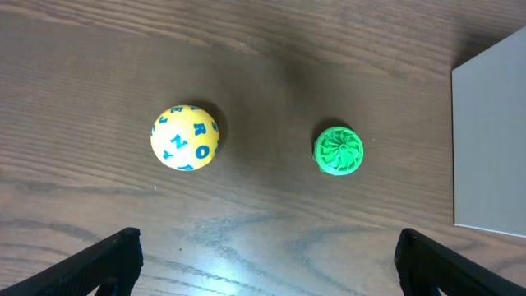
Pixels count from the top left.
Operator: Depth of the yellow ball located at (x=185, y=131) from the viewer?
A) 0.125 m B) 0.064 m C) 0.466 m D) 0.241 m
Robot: D
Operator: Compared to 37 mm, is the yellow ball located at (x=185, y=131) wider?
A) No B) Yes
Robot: B
